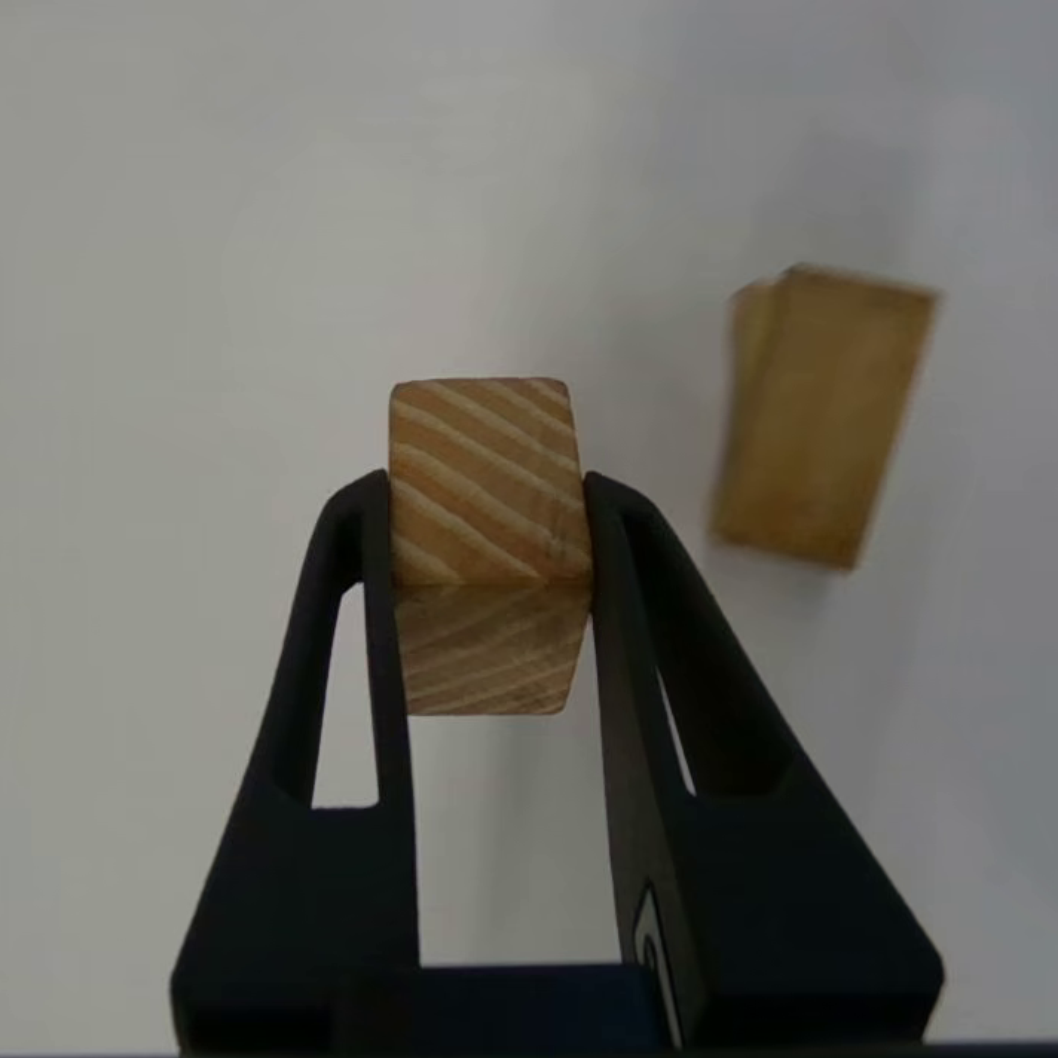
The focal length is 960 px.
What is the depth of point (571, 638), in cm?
12.3
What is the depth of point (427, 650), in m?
0.125
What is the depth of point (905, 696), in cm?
24.5
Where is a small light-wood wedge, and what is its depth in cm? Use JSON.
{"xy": [482, 535], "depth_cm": 11.7}
